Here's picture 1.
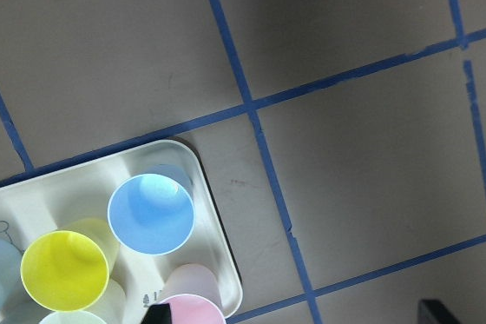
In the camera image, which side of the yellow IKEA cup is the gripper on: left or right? right
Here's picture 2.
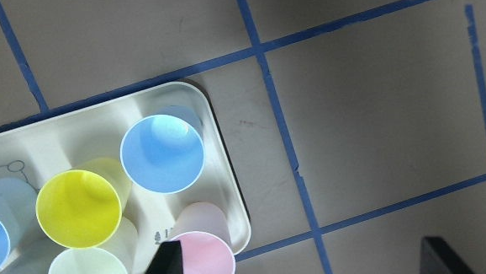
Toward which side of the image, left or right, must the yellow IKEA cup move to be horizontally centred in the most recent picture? right
